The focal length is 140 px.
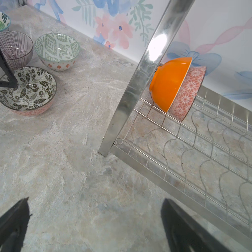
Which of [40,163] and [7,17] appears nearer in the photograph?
[40,163]

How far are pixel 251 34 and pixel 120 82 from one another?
0.320m

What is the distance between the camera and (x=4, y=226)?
6.1 centimetres

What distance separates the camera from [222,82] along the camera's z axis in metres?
0.498

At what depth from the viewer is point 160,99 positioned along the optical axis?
0.331 meters

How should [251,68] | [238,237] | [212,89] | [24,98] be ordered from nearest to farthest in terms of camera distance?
[24,98] < [238,237] < [251,68] < [212,89]

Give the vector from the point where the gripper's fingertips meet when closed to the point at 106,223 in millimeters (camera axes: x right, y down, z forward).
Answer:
(-13, 107, 151)

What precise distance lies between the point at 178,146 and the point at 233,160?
0.462ft

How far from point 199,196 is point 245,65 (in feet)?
1.144

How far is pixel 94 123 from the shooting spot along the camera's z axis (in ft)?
1.090

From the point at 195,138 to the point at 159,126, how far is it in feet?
0.313

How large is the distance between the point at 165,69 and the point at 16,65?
34.2 centimetres

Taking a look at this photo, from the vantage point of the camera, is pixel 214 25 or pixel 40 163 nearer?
pixel 40 163

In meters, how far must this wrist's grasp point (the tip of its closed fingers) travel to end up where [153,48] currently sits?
0.158

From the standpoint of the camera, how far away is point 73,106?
0.337 meters

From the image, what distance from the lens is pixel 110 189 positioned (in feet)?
0.895

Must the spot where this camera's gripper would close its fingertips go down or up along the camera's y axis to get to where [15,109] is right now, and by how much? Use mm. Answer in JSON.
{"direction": "up", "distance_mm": 78}

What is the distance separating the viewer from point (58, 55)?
389 millimetres

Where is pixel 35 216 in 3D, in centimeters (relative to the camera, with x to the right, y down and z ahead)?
(-14.8, 14.1, 20.7)

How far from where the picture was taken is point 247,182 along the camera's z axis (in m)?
0.396

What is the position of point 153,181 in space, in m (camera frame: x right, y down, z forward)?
(0.054, 0.108, 0.312)

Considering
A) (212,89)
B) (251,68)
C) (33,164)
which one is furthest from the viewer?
(212,89)

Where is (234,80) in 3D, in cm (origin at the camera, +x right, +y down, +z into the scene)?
(30.1, -12.3, 48.4)

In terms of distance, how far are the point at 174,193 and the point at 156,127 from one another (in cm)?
14.7

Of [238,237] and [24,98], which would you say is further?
[238,237]

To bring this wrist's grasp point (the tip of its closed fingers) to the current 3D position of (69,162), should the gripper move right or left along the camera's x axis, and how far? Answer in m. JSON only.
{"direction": "left", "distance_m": 0.093}

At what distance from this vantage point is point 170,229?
0.086 metres
